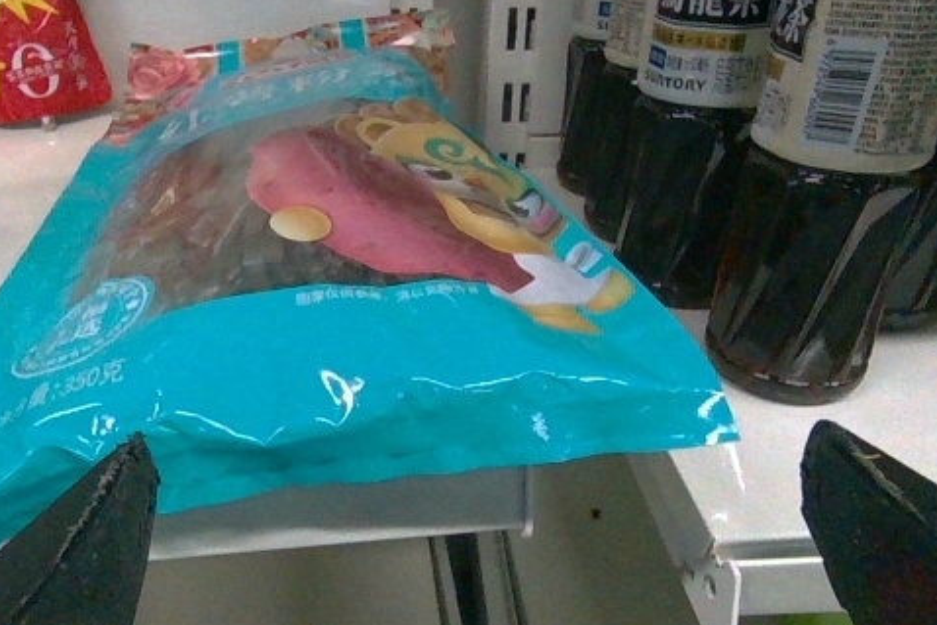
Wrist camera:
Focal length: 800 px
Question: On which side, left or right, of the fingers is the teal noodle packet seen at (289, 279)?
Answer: left

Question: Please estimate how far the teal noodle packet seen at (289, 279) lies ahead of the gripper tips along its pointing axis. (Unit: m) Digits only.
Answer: 0.121

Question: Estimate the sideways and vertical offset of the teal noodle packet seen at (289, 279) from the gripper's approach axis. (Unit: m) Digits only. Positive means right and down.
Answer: -0.041, 0.039

